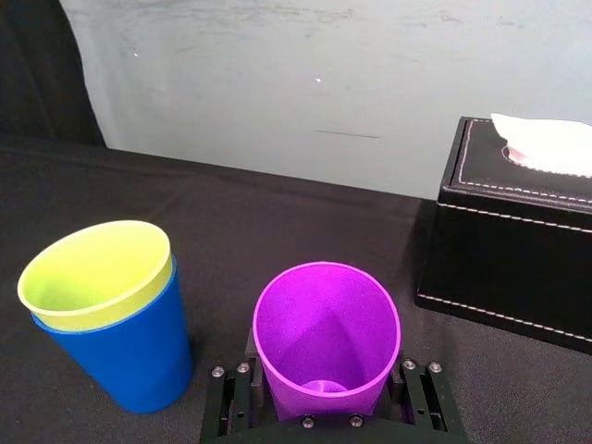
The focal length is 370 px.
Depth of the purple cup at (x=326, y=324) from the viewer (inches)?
7.2

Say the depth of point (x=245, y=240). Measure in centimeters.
32.6

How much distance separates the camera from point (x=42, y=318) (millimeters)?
145

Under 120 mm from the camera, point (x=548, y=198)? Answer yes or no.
No

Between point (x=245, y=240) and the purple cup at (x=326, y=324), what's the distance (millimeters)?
161

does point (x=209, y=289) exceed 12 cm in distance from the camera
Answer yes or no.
Yes

